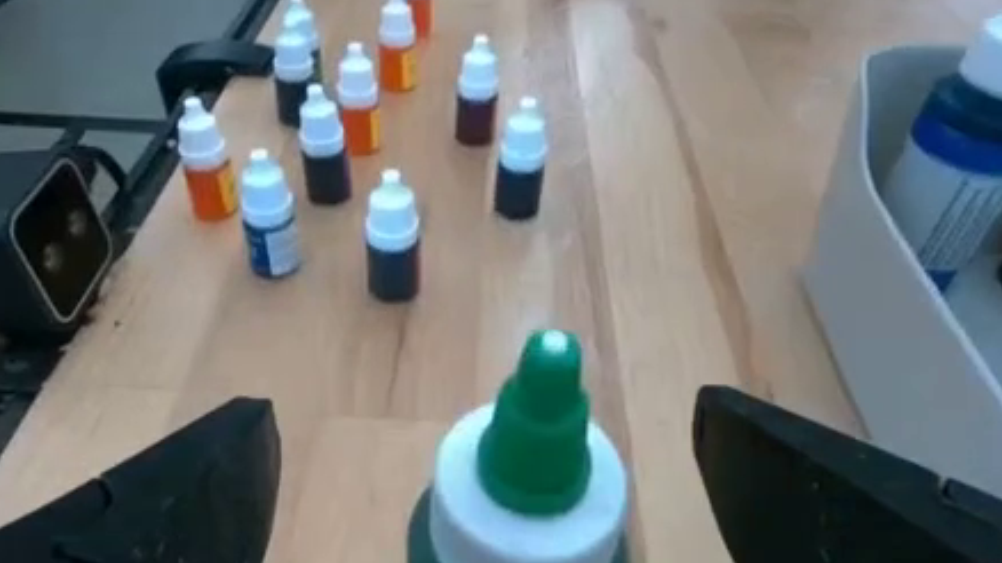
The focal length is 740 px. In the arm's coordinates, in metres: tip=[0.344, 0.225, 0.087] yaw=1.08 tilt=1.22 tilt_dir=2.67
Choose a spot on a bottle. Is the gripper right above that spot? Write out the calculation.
Bottle: at (529, 513)
Where the gripper would land: (491, 412)
Gap right in the picture ≈ 0.004 m
Gap up in the picture ≈ -0.017 m
Picture right, in the arm's axes = (cos(yaw), sin(yaw)) = (cos(1.08), sin(1.08)) = (0.471, 0.882)
Picture up, in the arm's axes = (-sin(yaw), cos(yaw)) = (-0.882, 0.471)
Move = gap right * picture right + gap up * picture up = 0.004 * (0.471, 0.882) + (-0.017) * (-0.882, 0.471) = (0.017, -0.004) m
New position = tip + move = (0.344, 0.225) + (0.017, -0.004) = (0.361, 0.221) m
Length of the move = sqrt(0.017^2 + (-0.004)^2) = 0.017 m
Lined up (within 0.02 m)? 0.017 < 0.02, so yes
